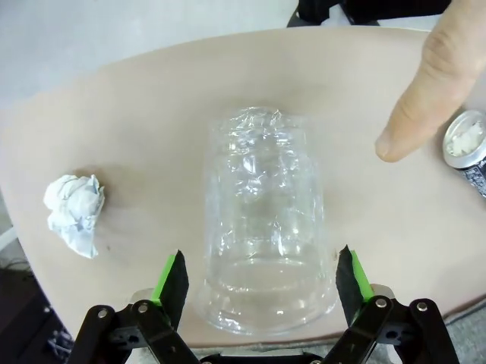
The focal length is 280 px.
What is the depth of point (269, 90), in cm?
17.1
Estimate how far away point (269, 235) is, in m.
0.197
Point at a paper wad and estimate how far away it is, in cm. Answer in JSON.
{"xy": [73, 213], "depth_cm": 16.2}
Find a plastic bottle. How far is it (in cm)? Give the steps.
Location: (266, 228)
Edge pixels: (206, 224), (323, 216)
Size in pixels = √((323 − 206)² + (224 − 216)²) = 117 px
Real size ≈ 8.7 cm
Depth = focal length × real size ÷ size in pixels = 280 × 8.7 ÷ 117 = 20.8 cm
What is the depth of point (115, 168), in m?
0.192
